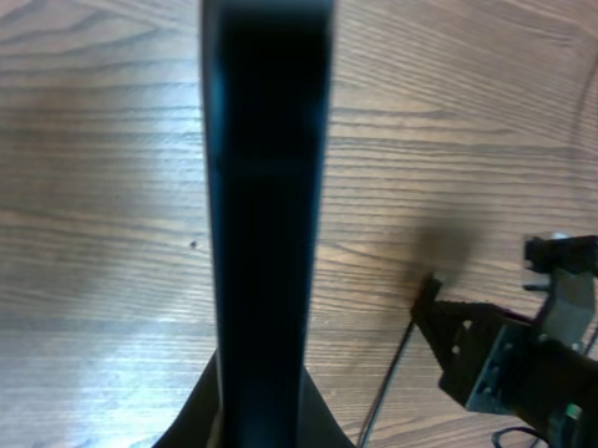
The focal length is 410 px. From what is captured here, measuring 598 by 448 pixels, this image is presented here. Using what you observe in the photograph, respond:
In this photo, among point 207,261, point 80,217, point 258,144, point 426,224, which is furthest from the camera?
point 426,224

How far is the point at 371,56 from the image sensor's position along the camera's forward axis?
30.5 cm

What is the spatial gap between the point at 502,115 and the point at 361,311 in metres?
0.211

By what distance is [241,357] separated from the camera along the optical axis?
2.14 inches

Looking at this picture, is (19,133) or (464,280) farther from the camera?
(464,280)

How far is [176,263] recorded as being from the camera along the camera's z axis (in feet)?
0.900

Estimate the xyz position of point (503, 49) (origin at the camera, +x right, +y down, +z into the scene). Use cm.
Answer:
(17.1, -14.7, 35.4)

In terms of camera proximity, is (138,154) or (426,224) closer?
(138,154)

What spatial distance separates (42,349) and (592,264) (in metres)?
0.363

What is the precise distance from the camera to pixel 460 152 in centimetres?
35.7

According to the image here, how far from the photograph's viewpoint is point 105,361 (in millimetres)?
267

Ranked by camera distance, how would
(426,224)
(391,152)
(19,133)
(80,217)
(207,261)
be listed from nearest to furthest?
(19,133) < (80,217) < (207,261) < (391,152) < (426,224)

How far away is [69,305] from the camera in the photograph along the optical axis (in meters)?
0.250

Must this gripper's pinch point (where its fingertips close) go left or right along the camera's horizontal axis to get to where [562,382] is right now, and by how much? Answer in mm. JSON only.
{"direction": "right", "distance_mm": 164}

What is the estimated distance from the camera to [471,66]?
1.128 ft

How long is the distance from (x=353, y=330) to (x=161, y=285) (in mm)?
167

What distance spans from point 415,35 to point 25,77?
0.888 ft

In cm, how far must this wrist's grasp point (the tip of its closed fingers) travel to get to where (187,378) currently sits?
22.8

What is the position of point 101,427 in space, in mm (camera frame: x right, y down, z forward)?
(-141, 145, 275)

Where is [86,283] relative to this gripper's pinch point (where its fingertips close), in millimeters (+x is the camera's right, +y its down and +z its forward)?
(-129, 5, 157)

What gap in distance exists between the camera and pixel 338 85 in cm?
29.8

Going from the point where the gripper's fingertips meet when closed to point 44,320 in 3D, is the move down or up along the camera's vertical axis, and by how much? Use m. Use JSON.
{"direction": "down", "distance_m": 0.028}

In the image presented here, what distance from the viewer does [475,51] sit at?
342mm

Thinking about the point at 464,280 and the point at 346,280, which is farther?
the point at 464,280

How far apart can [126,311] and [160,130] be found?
4.90 inches

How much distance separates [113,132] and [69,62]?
1.80 inches

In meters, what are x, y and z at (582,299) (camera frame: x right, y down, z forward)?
(0.187, 0.050, 0.284)
